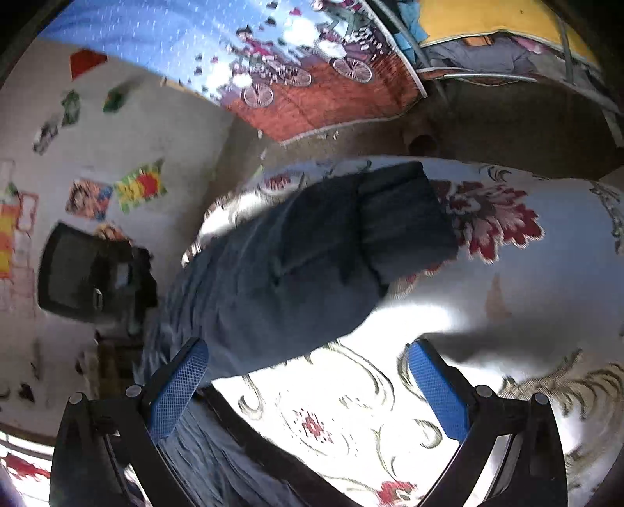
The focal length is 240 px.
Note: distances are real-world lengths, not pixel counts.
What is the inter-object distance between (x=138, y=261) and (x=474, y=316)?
1.223 metres

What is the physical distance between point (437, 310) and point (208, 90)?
2.917ft

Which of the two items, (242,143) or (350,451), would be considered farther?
(242,143)

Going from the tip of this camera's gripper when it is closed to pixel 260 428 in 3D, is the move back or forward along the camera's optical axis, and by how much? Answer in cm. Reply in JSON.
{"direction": "forward", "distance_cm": 9.6}

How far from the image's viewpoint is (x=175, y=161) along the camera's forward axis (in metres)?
1.548

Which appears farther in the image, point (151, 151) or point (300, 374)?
point (151, 151)

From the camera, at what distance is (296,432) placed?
7.50 inches

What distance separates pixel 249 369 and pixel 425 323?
115 millimetres

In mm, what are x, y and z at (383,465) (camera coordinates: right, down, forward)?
(57, 146, 130)

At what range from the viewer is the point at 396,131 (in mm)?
662

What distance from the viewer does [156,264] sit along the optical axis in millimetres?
1674

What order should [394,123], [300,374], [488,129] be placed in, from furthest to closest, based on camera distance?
1. [394,123]
2. [488,129]
3. [300,374]

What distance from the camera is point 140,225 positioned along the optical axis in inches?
59.36

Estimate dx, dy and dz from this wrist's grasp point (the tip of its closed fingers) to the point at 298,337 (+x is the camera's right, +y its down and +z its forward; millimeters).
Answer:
(-6, 1, 3)

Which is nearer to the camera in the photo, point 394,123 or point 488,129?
point 488,129

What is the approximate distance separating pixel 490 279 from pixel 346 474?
191 millimetres

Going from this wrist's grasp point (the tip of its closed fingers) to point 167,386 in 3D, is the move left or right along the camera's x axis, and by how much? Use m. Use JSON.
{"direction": "left", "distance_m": 0.052}

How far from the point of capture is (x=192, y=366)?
0.090 metres

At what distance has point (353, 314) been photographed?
0.397ft

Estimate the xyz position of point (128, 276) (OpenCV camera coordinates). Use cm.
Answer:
(-82.8, 2.3, 88.0)

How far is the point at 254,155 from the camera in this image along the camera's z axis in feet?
4.346

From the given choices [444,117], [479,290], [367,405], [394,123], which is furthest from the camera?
[394,123]

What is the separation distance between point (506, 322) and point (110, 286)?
1.247 metres

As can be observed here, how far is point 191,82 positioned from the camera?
0.538 metres

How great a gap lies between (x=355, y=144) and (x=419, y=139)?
0.880 feet

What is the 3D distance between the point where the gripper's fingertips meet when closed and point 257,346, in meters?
0.037

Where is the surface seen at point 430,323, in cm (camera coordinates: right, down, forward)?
(6.3, 2.6, 10.9)
